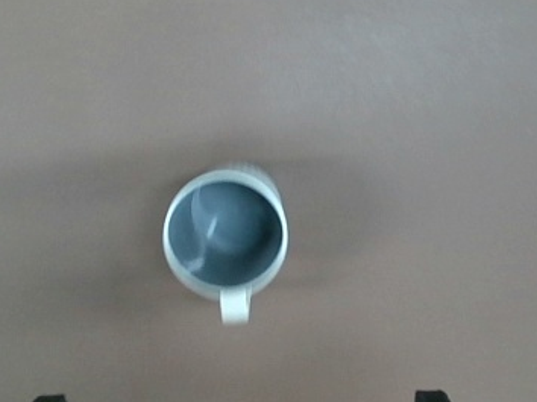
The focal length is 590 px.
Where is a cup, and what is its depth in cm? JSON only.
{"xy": [225, 225], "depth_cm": 47.5}
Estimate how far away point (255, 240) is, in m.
0.475
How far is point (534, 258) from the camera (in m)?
0.484
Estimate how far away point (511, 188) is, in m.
0.476
